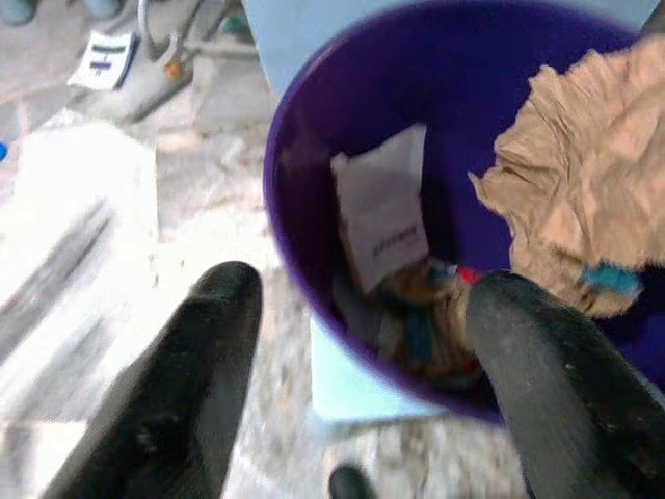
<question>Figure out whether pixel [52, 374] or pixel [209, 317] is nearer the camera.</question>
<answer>Pixel [209, 317].</answer>
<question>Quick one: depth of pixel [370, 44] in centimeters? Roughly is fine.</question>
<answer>27cm.</answer>
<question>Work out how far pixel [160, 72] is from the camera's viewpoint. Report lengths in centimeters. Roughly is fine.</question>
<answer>108cm.</answer>
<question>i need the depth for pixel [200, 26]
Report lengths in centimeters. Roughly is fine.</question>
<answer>113cm.</answer>
